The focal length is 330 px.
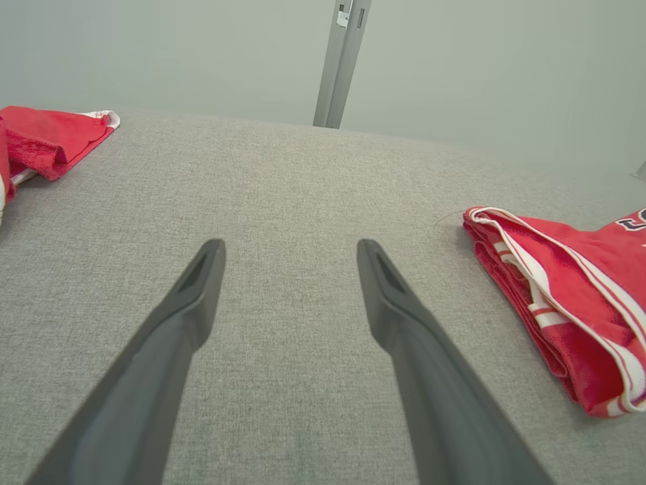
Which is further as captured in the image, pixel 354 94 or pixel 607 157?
pixel 607 157

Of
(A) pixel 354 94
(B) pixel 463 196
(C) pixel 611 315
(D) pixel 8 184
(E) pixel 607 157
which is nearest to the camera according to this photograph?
(D) pixel 8 184

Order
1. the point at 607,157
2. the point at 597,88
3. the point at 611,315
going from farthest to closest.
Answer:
the point at 607,157 → the point at 597,88 → the point at 611,315

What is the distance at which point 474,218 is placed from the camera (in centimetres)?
28.2

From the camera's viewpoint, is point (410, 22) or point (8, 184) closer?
point (8, 184)

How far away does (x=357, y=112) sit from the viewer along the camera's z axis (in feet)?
2.650

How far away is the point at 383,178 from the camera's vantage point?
0.354 m

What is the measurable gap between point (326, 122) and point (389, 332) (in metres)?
0.783

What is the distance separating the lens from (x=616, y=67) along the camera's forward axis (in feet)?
2.733

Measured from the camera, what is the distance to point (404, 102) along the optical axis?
0.808m

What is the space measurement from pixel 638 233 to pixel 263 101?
67.0cm

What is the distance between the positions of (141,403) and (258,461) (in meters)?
0.120

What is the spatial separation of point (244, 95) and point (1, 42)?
50.4 cm

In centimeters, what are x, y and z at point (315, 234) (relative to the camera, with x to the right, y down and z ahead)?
(-0.6, -0.6, 26.2)

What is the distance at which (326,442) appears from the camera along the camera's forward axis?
165mm

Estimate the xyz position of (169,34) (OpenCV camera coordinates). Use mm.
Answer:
(-306, -421, 605)

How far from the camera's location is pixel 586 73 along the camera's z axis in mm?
831

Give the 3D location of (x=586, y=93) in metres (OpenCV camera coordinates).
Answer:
(0.661, -0.374, 0.868)

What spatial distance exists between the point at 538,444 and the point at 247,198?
252 millimetres

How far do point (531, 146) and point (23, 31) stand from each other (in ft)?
4.047

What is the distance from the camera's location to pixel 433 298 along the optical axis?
240 mm

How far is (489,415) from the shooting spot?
0.197 feet

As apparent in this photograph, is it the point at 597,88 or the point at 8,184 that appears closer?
the point at 8,184
